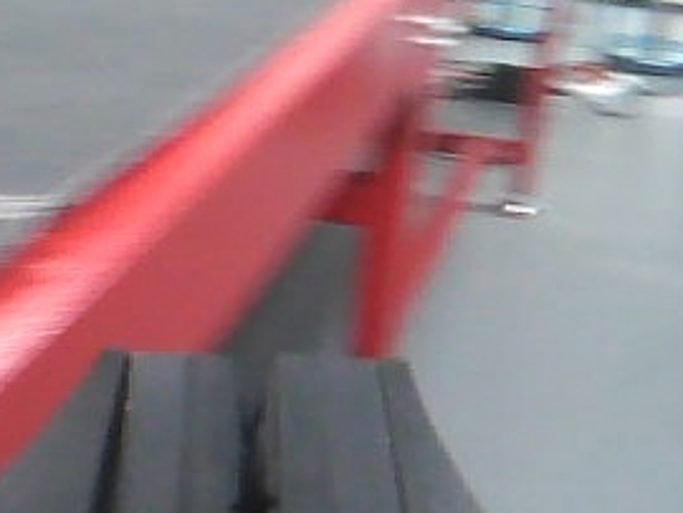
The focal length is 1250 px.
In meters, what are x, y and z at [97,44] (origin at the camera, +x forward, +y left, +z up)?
(0.689, 0.137, 0.120)

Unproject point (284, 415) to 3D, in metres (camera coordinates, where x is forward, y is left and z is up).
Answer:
(0.107, 0.005, -0.013)

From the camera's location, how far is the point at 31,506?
0.09m

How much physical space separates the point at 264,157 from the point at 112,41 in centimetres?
13.6

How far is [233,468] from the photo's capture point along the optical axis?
102 millimetres

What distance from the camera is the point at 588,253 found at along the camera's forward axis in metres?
2.99

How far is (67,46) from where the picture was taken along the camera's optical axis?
2.229ft

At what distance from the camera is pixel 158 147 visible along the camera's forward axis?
554 millimetres

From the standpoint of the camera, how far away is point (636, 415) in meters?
2.35

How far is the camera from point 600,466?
219.3 cm

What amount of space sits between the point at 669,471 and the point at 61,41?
5.694ft

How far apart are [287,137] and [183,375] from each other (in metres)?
0.56

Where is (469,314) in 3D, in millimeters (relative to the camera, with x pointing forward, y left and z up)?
(2682, -268, -120)

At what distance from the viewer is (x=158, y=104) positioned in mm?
600

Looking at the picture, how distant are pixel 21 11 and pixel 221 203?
25.4cm

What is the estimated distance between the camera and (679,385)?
2.46m

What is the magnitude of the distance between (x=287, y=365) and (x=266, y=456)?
0.038 ft

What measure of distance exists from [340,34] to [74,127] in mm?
249
